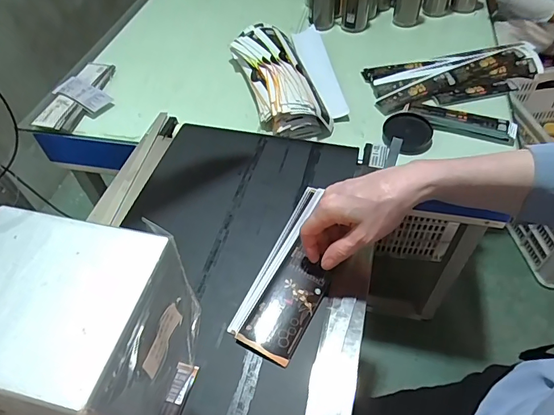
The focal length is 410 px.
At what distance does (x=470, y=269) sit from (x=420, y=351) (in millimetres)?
303

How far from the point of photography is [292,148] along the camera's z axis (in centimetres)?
63.7

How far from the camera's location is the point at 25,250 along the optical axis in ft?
0.752

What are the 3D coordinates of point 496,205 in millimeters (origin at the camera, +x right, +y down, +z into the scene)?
(232, -2, 434)

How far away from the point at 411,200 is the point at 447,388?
30.6cm

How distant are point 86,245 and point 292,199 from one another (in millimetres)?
376

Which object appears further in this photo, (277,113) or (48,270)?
(277,113)

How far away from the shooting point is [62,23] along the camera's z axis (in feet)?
4.565

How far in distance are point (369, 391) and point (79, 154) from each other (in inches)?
35.18

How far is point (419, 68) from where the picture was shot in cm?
86.8

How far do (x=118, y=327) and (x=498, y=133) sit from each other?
0.760 meters

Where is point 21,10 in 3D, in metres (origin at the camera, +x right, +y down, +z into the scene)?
(-0.789, -0.610, 1.269)

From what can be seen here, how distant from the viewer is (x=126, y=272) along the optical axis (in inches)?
8.61

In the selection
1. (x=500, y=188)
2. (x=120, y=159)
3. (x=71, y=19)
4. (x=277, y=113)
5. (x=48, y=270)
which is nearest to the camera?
(x=48, y=270)

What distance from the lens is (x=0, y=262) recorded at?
8.84 inches

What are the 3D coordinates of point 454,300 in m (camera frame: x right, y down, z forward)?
(0.500, 0.262, 1.157)

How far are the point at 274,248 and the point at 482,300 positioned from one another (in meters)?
0.886

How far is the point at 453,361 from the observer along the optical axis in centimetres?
108.6

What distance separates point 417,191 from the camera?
1.342 feet

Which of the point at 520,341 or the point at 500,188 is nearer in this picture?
the point at 500,188

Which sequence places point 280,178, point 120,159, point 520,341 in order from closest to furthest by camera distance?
point 280,178, point 120,159, point 520,341

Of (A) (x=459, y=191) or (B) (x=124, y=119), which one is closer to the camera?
(A) (x=459, y=191)

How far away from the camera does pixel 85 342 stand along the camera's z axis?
19.4cm
